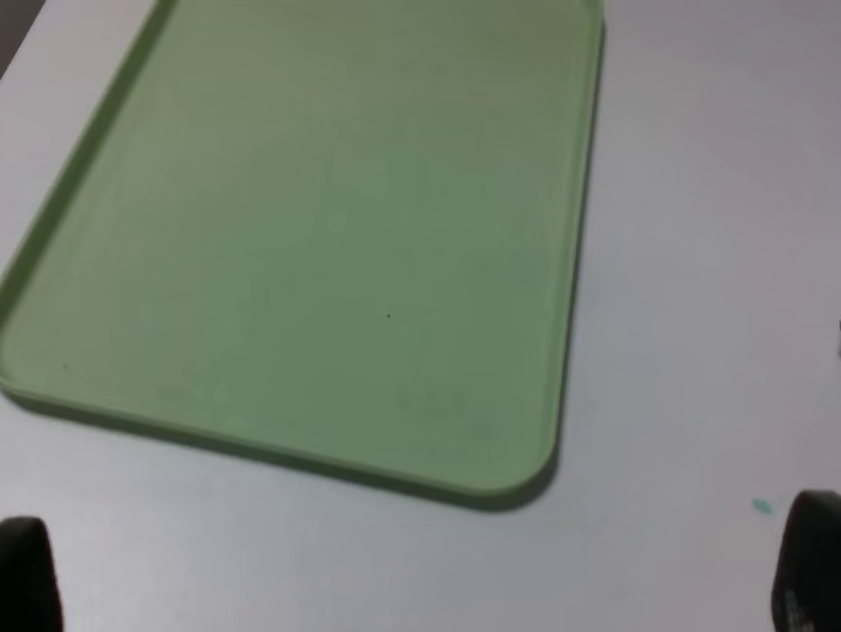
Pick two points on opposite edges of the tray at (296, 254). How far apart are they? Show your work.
Actual size ≈ 26.5 cm
Opposite edges: (49, 195), (576, 255)
Size in the image = sqrt((576 - 49)^2 + (255 - 195)^2) = 530 px
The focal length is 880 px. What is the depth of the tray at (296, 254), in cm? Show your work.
Distance from the camera = focal length * actual size / size in the image = 880 * 26.5 / 530 = 44.0 cm
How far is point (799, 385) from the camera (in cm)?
42.7
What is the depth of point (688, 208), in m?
0.484
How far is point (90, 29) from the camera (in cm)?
52.0
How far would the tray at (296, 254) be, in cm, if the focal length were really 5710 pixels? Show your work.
Distance from the camera = focal length * actual size / size in the image = 5710 * 26.5 / 530 = 285.5 cm
